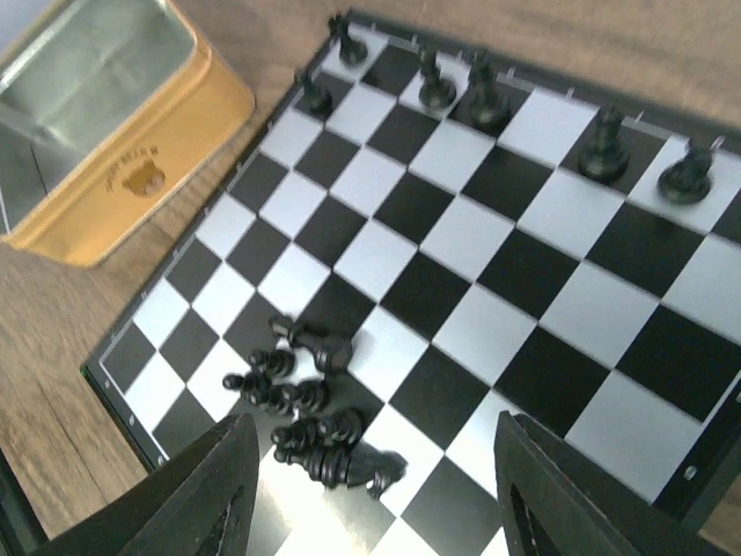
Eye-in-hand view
finger alignment to the black pawn near (x=603, y=159)	0.093 m to the right; 0.038 m up
tool-frame planar end effector move to the small pawn near (x=317, y=97)	0.034 m to the left; 0.055 m up
the chessboard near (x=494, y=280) L-R distance from jaws	0.051 m to the right
fingertip plane to the chessboard	0.104 m
